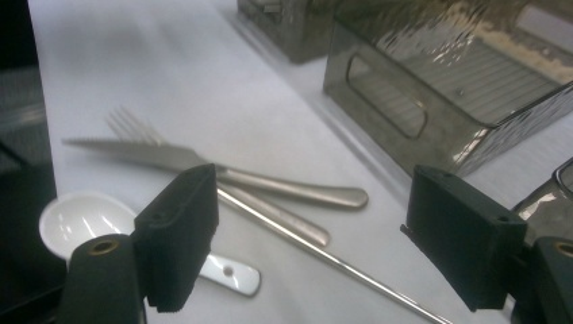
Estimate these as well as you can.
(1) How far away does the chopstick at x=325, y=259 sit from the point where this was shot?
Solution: It's roughly 0.191 metres from the lens.
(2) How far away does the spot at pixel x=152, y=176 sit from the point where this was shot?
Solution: It's roughly 0.224 metres from the lens.
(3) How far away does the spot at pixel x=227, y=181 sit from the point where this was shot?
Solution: It's roughly 0.218 metres from the lens.
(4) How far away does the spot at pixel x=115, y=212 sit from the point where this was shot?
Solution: It's roughly 0.188 metres from the lens.
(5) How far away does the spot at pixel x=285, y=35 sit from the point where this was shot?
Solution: It's roughly 0.315 metres from the lens.
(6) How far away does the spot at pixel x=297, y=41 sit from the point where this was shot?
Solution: It's roughly 0.306 metres from the lens.
